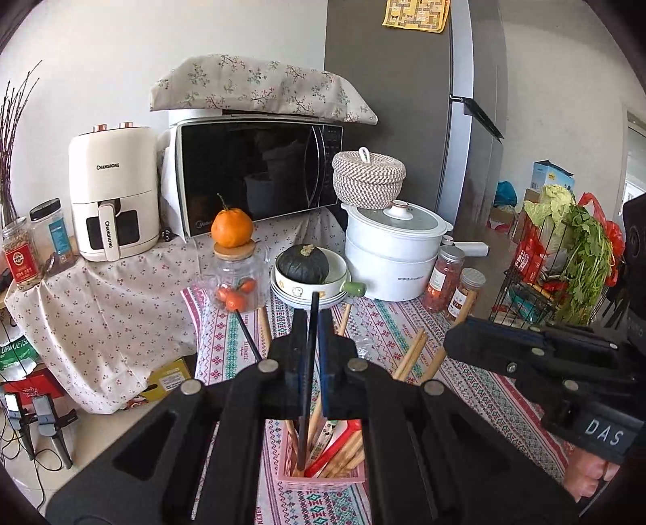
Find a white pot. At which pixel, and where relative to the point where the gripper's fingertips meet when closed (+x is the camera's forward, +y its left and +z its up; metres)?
[393, 255], offset (0.337, -0.158, 0.032)

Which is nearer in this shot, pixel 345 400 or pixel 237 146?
pixel 345 400

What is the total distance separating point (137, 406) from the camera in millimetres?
485

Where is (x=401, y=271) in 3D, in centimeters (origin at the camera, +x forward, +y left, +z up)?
(48.0, -18.2, -3.5)

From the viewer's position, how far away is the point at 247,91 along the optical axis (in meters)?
0.420

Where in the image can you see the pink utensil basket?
(324,483)

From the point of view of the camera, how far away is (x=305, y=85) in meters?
0.494

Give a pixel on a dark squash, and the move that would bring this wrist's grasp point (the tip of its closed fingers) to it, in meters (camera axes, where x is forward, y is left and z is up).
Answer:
[307, 266], offset (0.344, 0.009, 0.011)

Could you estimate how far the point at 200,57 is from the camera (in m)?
0.325

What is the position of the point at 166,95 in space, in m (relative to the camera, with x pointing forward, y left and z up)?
(0.295, 0.241, 0.263)

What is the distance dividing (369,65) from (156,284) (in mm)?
945

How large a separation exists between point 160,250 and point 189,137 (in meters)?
0.268

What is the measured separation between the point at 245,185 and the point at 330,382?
532 millimetres

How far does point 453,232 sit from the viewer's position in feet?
2.181

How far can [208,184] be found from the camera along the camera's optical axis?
47.7 centimetres

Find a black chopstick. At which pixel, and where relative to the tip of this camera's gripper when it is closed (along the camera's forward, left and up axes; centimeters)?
[303,436], offset (-2.9, 0.4, -5.8)

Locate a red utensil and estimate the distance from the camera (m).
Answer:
(335,444), 0.177 m

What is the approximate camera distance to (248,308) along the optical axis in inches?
19.19

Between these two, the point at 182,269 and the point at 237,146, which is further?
the point at 182,269

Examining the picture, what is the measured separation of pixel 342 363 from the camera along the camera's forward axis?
0.261 ft

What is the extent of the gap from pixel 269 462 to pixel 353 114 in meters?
0.760

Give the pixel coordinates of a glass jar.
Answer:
(238, 279)

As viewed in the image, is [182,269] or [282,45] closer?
[182,269]
